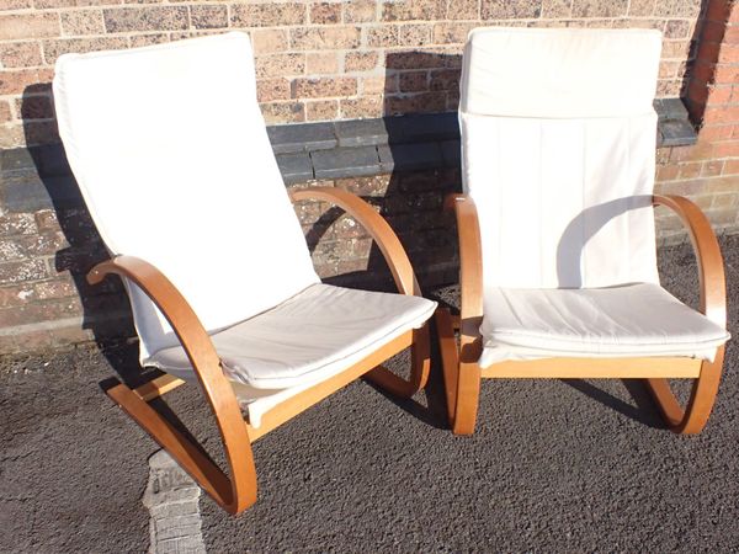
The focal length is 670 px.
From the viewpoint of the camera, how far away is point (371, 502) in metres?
1.95

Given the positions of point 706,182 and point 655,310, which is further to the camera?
point 706,182

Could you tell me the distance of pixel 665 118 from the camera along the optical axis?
120 inches

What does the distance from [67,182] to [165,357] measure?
0.88m

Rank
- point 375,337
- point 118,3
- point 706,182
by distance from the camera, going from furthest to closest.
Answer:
point 706,182 → point 118,3 → point 375,337

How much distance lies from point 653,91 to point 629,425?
125cm

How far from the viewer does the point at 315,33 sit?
2.54 metres

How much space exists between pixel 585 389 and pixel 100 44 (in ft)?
6.94

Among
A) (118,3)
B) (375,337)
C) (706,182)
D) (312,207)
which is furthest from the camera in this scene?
(706,182)

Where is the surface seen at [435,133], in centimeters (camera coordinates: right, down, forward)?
(27, -59, 276)

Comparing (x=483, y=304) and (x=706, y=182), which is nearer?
(x=483, y=304)

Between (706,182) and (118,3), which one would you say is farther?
(706,182)

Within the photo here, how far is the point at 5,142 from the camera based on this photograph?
7.84ft

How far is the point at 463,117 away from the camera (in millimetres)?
2461

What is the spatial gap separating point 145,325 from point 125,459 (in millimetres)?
444

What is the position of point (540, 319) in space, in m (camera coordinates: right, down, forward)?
(0.50, 0.13, 1.97)

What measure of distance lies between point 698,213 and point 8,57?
2372mm

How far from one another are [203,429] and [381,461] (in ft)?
1.98

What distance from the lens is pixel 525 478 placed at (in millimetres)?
2035

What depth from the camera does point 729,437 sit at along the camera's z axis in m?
2.19

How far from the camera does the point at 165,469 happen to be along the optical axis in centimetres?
205

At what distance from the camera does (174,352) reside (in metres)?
1.95

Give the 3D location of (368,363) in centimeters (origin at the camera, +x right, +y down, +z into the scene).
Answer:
(0, 25, 193)
